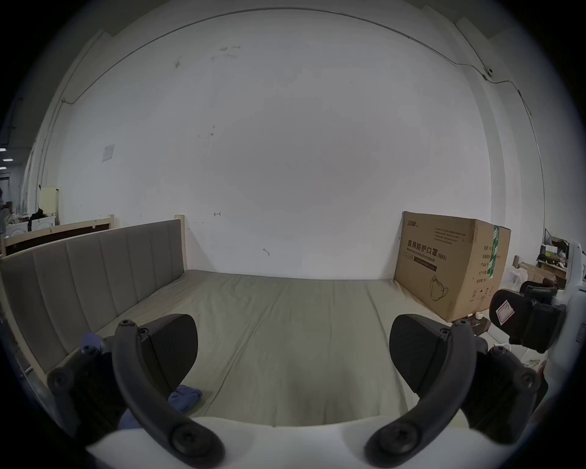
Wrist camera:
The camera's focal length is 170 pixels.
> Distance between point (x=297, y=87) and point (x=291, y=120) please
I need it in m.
approximately 0.283 meters
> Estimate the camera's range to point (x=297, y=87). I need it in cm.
approximately 91.0 centimeters
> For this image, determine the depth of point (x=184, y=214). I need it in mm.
approximately 1055 millimeters
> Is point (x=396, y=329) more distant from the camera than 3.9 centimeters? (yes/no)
yes
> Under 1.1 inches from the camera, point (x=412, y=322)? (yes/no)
no
